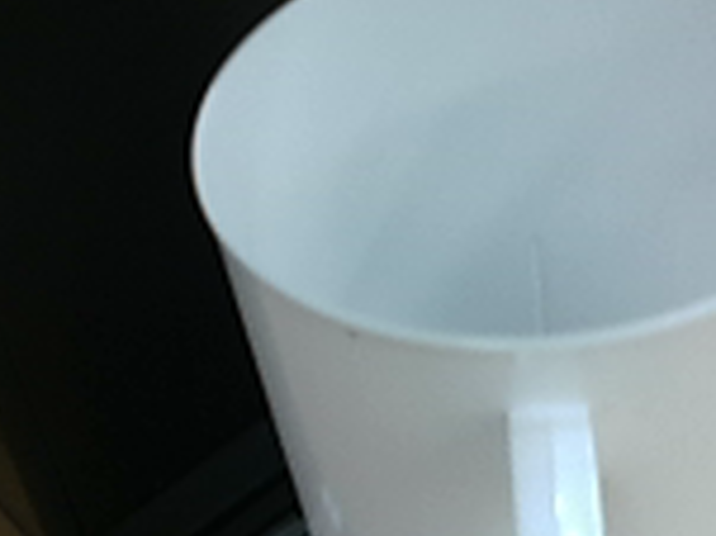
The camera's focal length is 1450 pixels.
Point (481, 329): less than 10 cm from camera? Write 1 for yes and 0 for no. 0
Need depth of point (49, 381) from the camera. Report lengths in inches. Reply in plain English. Point (49, 381) has a depth from the camera of 8.0 in.
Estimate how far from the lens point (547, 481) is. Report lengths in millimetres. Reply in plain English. From where the picture was taken, point (547, 481) is about 126 mm away.
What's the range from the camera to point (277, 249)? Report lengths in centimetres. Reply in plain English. Point (277, 249) sits 18.1 cm from the camera.
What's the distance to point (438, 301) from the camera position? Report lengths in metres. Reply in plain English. The estimated depth of point (438, 301) from the camera is 0.209 m.
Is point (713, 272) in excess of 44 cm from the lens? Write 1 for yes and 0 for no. 0
